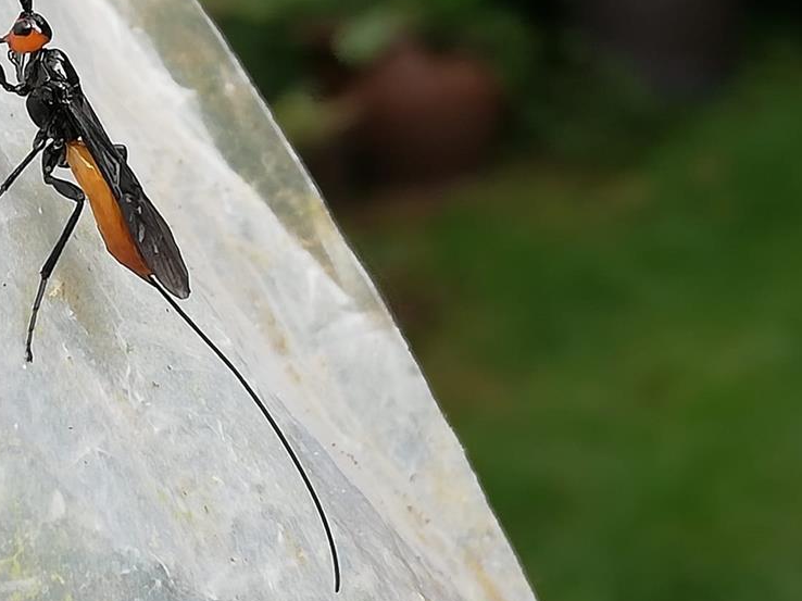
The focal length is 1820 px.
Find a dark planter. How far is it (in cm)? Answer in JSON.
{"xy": [662, 3], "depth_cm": 257.5}
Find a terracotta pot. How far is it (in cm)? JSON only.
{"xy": [422, 115], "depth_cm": 242.4}
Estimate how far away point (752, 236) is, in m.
2.224
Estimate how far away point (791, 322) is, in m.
2.038
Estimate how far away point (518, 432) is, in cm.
192.5
